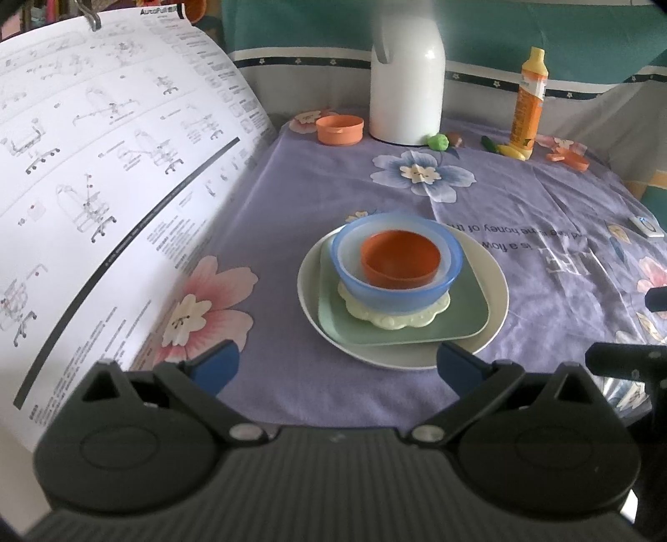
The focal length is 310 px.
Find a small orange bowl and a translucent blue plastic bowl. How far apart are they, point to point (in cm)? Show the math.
Small orange bowl: pixel (397, 258), depth ≈ 26.3 cm
Translucent blue plastic bowl: pixel (346, 247), depth ≈ 25.3 cm
Offset in the image plane ≈ 4.5 cm
Depth offset = 26.3 − 25.3 = 1.0 cm
Straight-line distance = √(offset in the image plane² + depth offset²) = √(4.5² + 1.0²) = 4.6 cm
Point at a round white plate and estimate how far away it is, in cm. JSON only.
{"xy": [397, 356], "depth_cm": 21.4}
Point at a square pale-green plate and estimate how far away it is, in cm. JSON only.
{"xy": [464, 319], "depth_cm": 23.3}
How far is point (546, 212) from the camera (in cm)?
38.0
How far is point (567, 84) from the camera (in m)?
0.44
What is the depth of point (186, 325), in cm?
26.8
